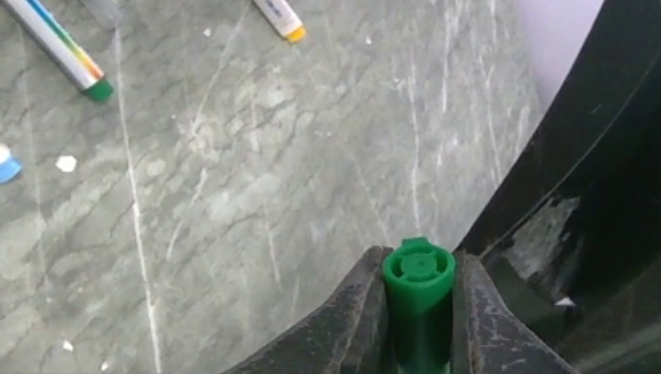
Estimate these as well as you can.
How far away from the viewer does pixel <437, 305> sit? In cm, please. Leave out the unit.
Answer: 12.1
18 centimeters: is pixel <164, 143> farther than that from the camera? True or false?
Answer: True
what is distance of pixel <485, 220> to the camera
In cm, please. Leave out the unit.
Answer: 16.9
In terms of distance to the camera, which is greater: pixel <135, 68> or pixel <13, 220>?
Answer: pixel <135, 68>
